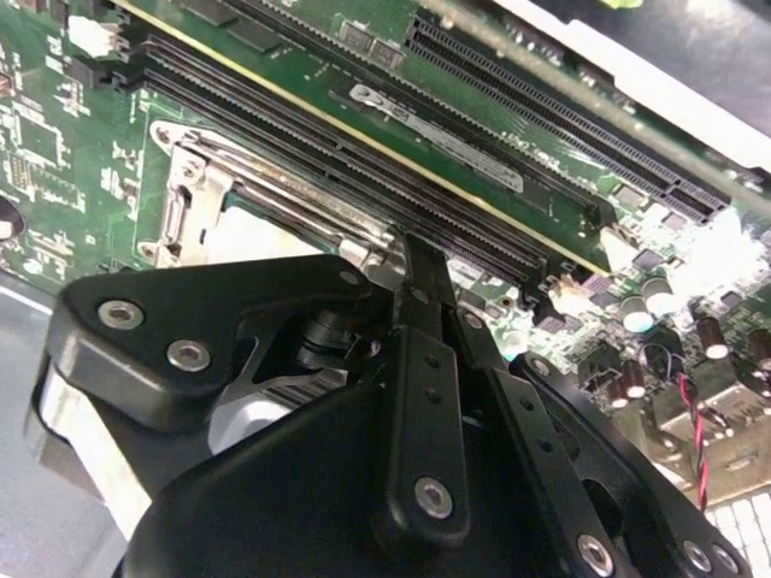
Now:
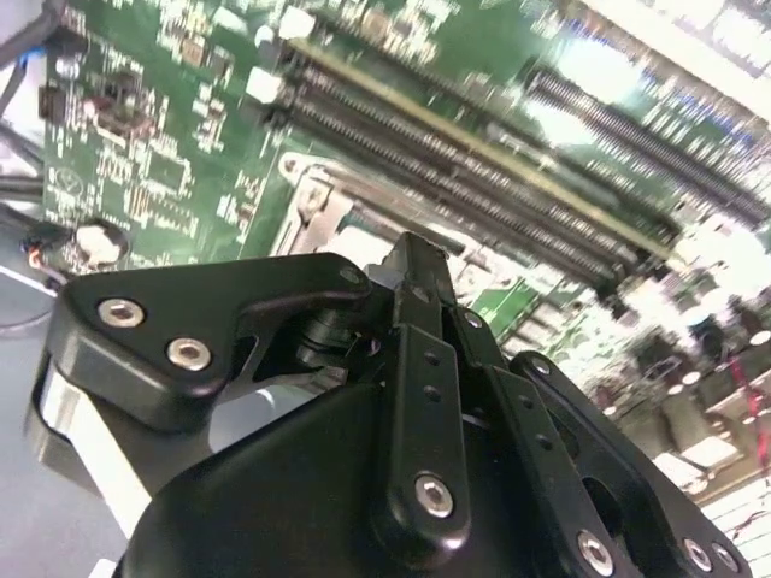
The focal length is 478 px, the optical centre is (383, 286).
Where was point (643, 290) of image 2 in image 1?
[570, 291]
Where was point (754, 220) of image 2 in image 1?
[704, 210]
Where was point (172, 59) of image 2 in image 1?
[10, 6]
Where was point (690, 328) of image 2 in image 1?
[638, 334]
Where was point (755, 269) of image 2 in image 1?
[717, 267]
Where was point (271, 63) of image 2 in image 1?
[85, 7]
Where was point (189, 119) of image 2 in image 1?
[47, 78]
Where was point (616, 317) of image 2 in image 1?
[536, 321]
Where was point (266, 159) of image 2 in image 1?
[138, 126]
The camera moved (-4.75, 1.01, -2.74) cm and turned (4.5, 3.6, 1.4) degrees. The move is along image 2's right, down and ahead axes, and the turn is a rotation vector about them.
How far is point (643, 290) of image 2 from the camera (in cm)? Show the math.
Same point in image 1: (570, 291)
Lens distortion: small
Corrected for the turn = (570, 291) rotated by (-4.5, -3.6, -1.4) degrees = (537, 324)
Shift in x = 537 − 643 = -106 px
Pixels from centre = 537 − 383 = 154 px
Depth = (focal length × move right − pixels from centre × move ahead) ÷ shift = (478 × (-4.75) − 154 × (-2.74)) ÷ (-106) = (-2270.5 − (-421.96)) ÷ (-106) = -1848.54 ÷ (-106) = 17.4 cm
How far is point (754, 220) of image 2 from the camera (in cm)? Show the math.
Same point in image 1: (704, 210)
Lens distortion: small
Corrected for the turn = (704, 210) rotated by (-4.5, -3.6, -1.4) degrees = (658, 243)
Shift in x = 658 − 754 = -96 px
Pixels from centre = 658 − 383 = 275 px
Depth = (focal length × move right − pixels from centre × move ahead) ÷ shift = (478 × (-4.75) − 275 × (-2.74)) ÷ (-96) = (-2270.5 − (-753.5)) ÷ (-96) = -1517 ÷ (-96) = 15.8 cm
